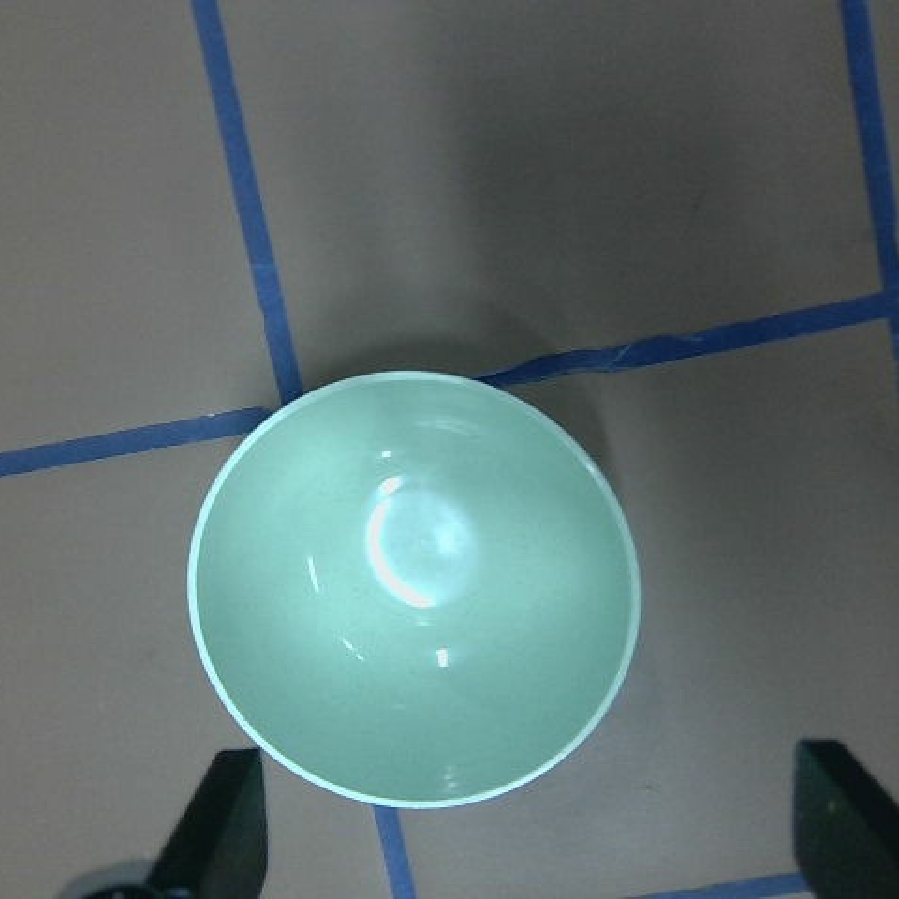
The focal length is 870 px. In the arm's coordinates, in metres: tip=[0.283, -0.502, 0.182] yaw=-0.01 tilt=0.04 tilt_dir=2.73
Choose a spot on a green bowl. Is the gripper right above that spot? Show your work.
Green bowl: at (416, 570)
Spot straight below the gripper: (511, 567)
Gap right in the image ≈ -0.036 m
Gap up in the image ≈ -0.002 m
Image right, in the arm's axes = (cos(yaw), sin(yaw)) = (cos(-0.01), sin(-0.01)) = (1.000, -0.010)
Image up, in the arm's axes = (-sin(yaw), cos(yaw)) = (0.010, 1.000)
Move = gap right * image right + gap up * image up = -0.036 * (1.000, -0.010) + (-0.002) * (0.010, 1.000) = (-0.036, -0.002) m
New position = tip + move = (0.283, -0.502) + (-0.036, -0.002) = (0.247, -0.504) m
Distance to move = sqrt((-0.036)^2 + (-0.002)^2) = 0.036 m
Lined up (within 0.02 m)? 0.036 >= 0.02, so no
